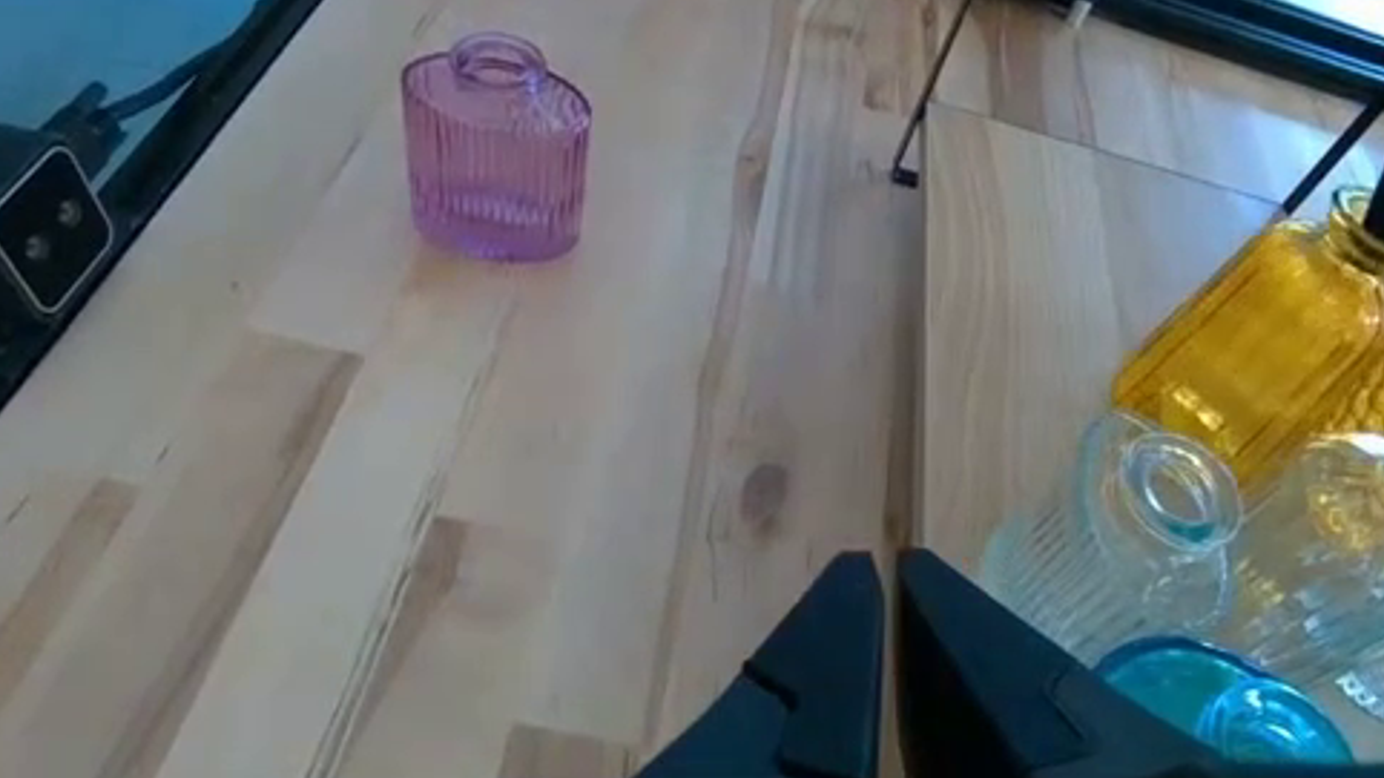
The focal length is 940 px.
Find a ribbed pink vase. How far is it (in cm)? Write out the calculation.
Pixel: (495, 113)
Edges: (496, 35), (496, 259)
Apparent size = 259 − 35 = 224 px
Real size ≈ 8.6 cm
Distance from the camera = focal length × real size / apparent size = 940 × 8.6 / 224 = 36.1 cm
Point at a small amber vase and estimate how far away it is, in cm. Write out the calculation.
Pixel: (1253, 354)
Edges: (1217, 274), (1335, 391)
Apparent size = √((1335 − 1217)² + (391 − 274)²) = 166 px
Real size ≈ 5.3 cm
Distance from the camera = focal length × real size / apparent size = 940 × 5.3 / 166 = 30.0 cm
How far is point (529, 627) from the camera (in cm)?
30.3
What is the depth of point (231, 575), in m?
0.287
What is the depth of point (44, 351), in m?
0.312
